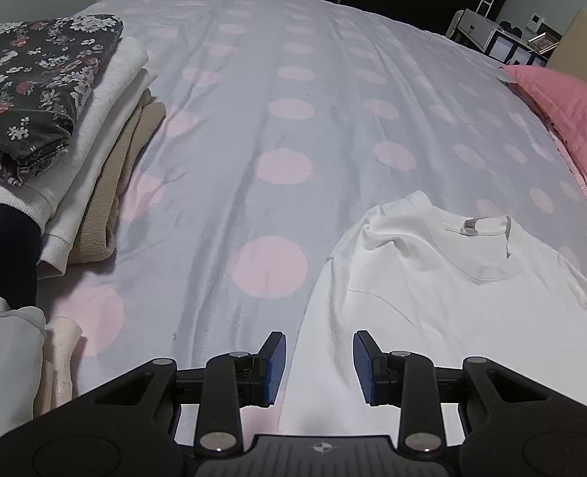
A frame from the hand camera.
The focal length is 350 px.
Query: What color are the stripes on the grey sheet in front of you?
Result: The grey sheet doesn't have stripes; it has pale pink polka dots.
Query: What distance is the bed @ (319, 84) from the camera at?
Result: about 569 mm
Query: In this picture, how far from the camera is the spot at (380, 154)?
Result: about 471 mm
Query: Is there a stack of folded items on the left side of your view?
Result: Yes, a stack of folded fabric items is on the left.
Query: Give the 3D distance separating the spot at (78, 210) and the spot at (380, 154).
Result: about 383 mm
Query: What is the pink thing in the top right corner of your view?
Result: A pillow or cushion
